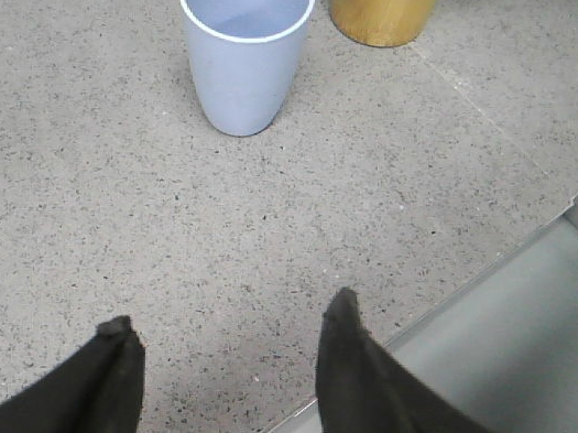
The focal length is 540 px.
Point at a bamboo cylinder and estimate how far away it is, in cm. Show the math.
Pixel: (371, 19)
Edge pixels: (333, 20), (426, 20)
Size in the image = 426 − 333 = 93 px
True size ≈ 7.3 cm
Depth = focal length × true size / size in the image = 540 × 7.3 / 93 = 42.4 cm
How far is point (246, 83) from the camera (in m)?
0.329
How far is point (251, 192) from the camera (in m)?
0.376
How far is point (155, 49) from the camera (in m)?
0.431
